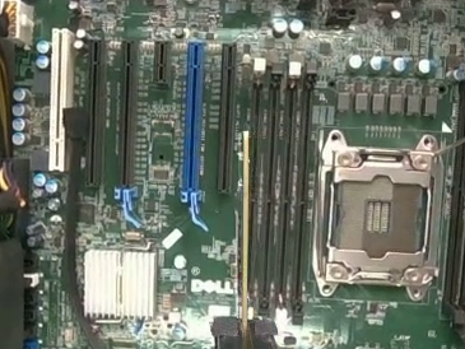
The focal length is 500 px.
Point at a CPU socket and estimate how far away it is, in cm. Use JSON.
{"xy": [376, 200], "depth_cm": 30.7}
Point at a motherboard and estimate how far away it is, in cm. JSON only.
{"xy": [385, 238], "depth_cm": 30.8}
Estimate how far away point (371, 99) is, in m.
0.302
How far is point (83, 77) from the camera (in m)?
0.314
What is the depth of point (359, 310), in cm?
31.5
